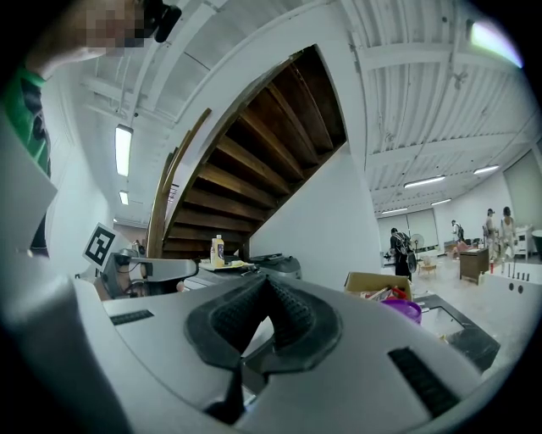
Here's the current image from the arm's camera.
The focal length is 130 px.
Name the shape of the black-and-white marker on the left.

Square

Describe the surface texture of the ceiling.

The white ceiling has a ribbed texture of parallel ridges.

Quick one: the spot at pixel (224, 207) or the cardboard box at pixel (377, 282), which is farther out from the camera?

the spot at pixel (224, 207)

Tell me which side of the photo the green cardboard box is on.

The cardboard box is brown rather than green, and it is on the right side.

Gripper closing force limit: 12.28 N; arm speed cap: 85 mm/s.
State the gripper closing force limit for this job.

The gripper closing force limit is 12.28 N.

